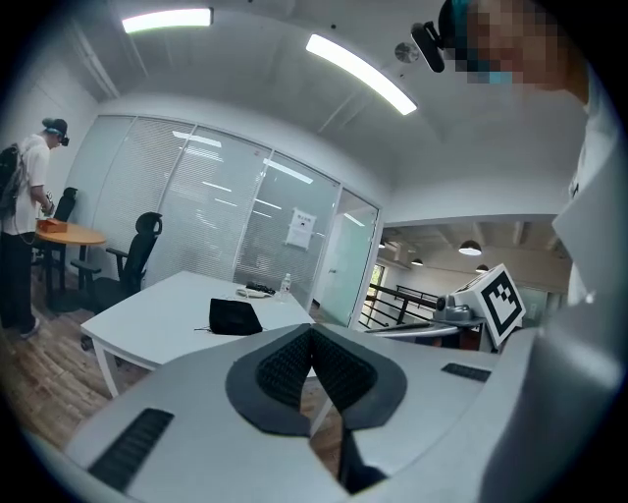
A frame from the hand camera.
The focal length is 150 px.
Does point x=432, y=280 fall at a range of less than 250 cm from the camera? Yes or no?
no

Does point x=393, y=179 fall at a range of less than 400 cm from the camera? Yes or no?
yes

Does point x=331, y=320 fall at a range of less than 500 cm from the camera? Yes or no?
yes

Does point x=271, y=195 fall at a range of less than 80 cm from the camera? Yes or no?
no

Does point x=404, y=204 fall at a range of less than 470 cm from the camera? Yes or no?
yes

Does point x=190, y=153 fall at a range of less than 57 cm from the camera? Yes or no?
no

